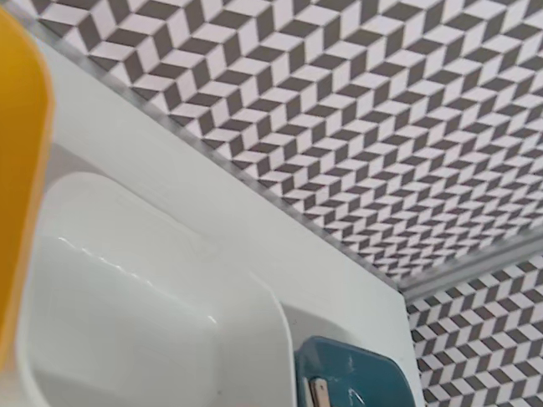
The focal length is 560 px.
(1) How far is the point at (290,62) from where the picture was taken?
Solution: 22.8 in
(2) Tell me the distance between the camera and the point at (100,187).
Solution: 15.0 in
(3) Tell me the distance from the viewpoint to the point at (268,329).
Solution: 19.3 in
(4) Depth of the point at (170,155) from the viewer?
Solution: 21.8 in
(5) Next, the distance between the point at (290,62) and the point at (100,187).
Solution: 10.6 in
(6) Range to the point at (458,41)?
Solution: 23.1 in
